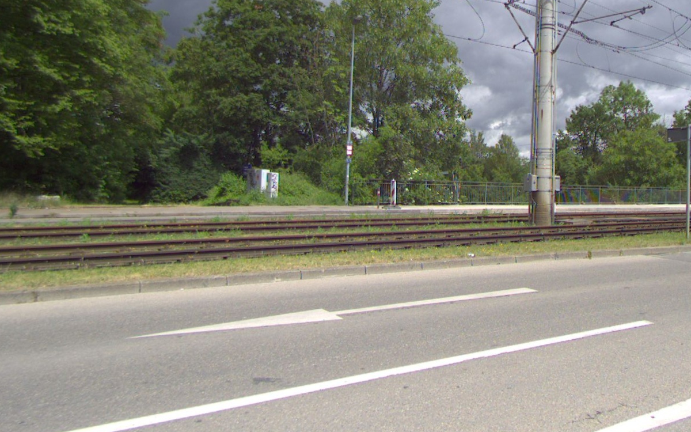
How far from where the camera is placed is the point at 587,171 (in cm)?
4844

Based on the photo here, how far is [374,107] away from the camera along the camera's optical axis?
33607 mm

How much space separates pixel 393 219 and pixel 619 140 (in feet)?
120

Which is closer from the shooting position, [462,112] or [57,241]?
[57,241]

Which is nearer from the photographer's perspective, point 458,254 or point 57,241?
point 458,254

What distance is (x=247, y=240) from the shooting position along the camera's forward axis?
11.7m

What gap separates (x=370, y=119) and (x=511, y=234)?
1881 cm

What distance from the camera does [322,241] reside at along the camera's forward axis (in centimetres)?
1181

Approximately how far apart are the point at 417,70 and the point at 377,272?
73.9ft

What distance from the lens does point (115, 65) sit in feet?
81.1

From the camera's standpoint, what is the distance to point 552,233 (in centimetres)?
1364

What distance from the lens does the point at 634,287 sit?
24.6 ft

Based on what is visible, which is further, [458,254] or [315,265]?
[458,254]

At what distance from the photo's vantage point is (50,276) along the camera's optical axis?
7.41 meters

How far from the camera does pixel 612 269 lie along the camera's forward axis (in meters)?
8.99

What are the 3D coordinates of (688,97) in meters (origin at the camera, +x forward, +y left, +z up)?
(47.01, -30.37, 10.05)

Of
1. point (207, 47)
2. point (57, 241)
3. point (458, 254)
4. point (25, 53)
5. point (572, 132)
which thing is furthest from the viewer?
point (572, 132)

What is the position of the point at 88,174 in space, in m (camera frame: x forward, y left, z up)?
(26.06, 11.17, 1.80)

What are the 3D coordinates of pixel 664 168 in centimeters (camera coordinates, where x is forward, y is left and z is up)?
(4235, -2516, 352)

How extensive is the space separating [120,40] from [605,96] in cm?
4664

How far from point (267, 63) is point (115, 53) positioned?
64.2 feet

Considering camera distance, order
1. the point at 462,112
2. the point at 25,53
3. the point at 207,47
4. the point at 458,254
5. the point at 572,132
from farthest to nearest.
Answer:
the point at 572,132, the point at 207,47, the point at 462,112, the point at 25,53, the point at 458,254

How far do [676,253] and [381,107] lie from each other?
70.6 ft
